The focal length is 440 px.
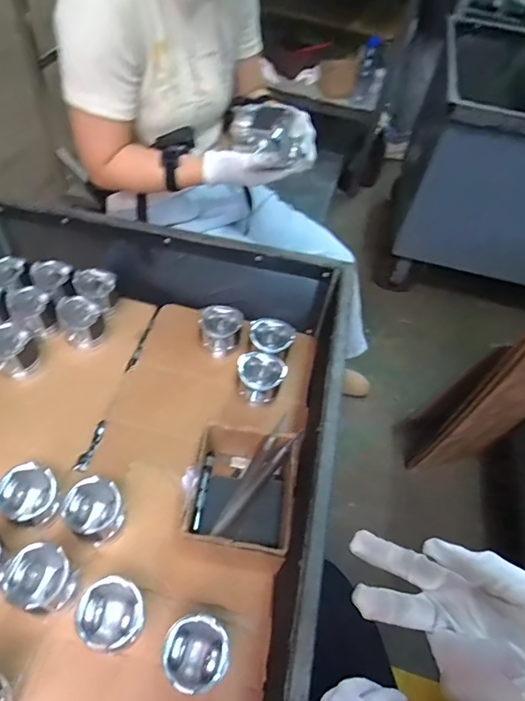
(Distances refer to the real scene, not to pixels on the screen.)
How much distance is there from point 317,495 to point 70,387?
1.651 feet

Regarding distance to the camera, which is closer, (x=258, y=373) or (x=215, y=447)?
(x=215, y=447)

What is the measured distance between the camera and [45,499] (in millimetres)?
594

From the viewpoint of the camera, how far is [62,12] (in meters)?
0.66

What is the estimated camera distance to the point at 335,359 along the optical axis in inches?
26.52

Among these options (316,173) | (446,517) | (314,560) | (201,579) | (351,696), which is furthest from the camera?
(316,173)

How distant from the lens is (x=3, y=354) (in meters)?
0.76

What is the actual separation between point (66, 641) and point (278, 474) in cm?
39.4

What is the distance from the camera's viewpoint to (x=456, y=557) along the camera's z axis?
294 millimetres

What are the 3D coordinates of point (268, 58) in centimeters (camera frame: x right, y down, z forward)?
(1.1, -113.5, 189.3)

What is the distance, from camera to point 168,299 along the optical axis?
39.37 inches

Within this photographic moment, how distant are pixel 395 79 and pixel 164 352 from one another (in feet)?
5.51

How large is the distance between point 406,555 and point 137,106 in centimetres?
76.5

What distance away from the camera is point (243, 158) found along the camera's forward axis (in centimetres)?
74.2

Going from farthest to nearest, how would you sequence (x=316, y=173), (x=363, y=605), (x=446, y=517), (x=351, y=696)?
(x=316, y=173), (x=446, y=517), (x=351, y=696), (x=363, y=605)

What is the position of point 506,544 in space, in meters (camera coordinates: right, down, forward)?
(0.714, 0.576, 1.294)

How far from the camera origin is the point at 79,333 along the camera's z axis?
82.2cm

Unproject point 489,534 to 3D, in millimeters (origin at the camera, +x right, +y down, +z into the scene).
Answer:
(675, 556, 1312)

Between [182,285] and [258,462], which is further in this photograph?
[182,285]

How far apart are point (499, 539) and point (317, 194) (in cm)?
127.6

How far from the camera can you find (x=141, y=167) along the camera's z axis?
769mm

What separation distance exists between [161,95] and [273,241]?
43.9cm

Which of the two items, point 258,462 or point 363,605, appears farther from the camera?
point 258,462
